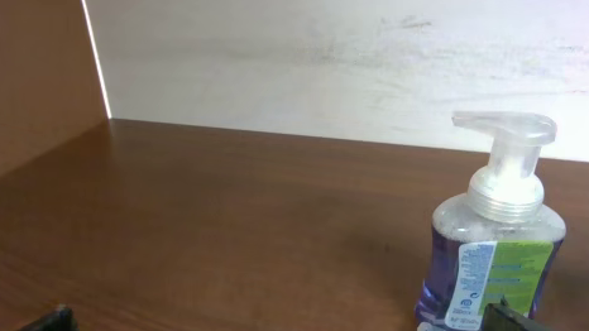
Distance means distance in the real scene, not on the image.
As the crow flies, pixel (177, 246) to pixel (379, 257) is 20 centimetres.
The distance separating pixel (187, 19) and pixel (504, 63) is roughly 46 centimetres.
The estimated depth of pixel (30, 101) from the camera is 61 centimetres.
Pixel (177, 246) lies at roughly 41 centimetres from the camera.
